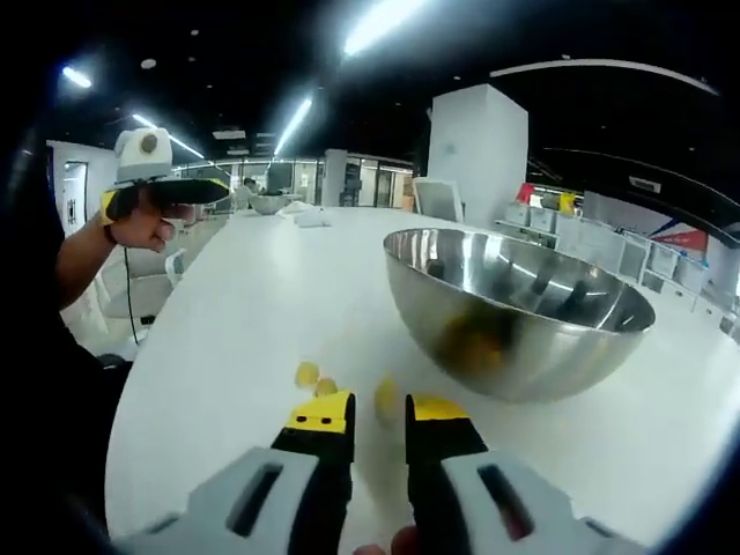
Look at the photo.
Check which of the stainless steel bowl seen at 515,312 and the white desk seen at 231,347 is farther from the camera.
The white desk.
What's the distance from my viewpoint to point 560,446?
90 millimetres.
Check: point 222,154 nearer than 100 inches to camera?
No.
